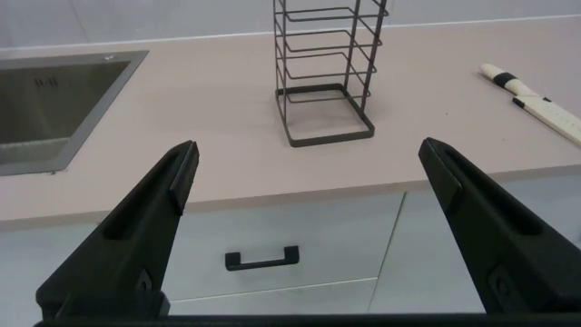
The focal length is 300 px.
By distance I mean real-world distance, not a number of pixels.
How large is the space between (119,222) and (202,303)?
0.464 metres

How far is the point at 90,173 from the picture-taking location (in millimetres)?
365

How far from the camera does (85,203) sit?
0.326 metres

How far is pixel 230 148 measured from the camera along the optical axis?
1.293ft

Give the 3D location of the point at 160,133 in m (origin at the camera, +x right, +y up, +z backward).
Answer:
(-0.186, 0.052, -0.426)

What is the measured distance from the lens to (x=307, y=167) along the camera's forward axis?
1.183 feet

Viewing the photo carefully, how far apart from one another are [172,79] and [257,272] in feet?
1.282

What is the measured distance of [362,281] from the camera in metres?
0.501

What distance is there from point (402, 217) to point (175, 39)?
69.2 cm

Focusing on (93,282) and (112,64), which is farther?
(112,64)

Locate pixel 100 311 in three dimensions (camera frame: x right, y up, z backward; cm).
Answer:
(-4.1, -3.0, -6.5)

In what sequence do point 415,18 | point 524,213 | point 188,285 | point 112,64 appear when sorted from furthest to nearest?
point 415,18 → point 112,64 → point 188,285 → point 524,213

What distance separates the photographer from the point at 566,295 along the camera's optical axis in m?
0.063

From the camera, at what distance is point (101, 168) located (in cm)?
37.2

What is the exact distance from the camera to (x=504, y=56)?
24.80 inches

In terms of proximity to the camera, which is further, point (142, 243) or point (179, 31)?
point (179, 31)

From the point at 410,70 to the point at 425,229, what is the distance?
31.8cm
